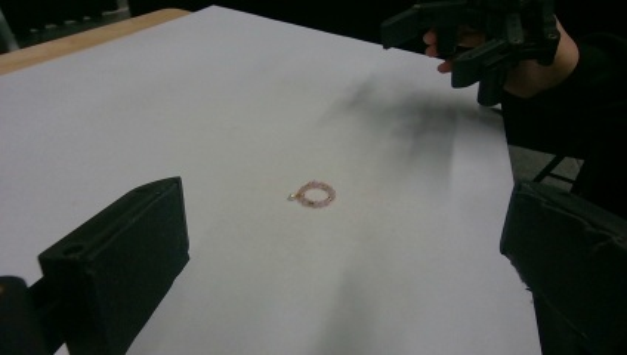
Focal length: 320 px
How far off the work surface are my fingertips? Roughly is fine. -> The drop is 0.09 meters.
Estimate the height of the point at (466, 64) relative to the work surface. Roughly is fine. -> Its height is 0.10 meters.
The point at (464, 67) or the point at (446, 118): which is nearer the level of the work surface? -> The point at (446, 118) is lower.
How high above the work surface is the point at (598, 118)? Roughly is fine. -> Its height is 0.03 meters.
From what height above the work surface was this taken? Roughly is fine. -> The camera is at 0.17 meters.
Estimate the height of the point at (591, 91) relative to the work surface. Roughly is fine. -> It's 0.06 meters up.
